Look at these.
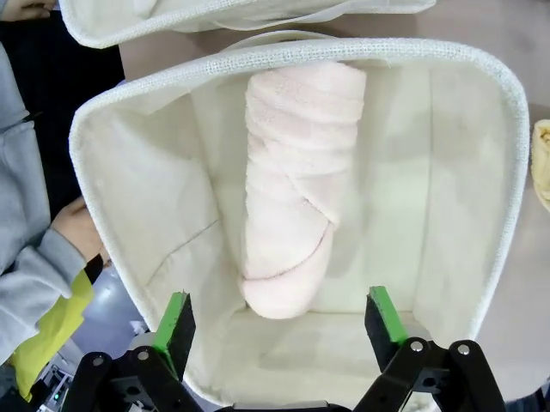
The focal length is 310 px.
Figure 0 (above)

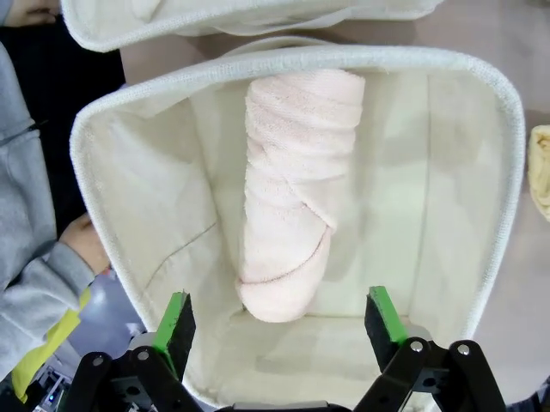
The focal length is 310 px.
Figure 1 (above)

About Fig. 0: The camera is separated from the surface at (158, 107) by 7.6 in.
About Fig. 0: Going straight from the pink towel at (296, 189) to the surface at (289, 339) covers 7.7 in.
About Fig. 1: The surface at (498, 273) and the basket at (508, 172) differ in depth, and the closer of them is the basket at (508, 172).
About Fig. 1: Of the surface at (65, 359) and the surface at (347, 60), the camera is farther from the surface at (65, 359).
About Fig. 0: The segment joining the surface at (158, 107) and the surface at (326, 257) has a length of 6.7 in.
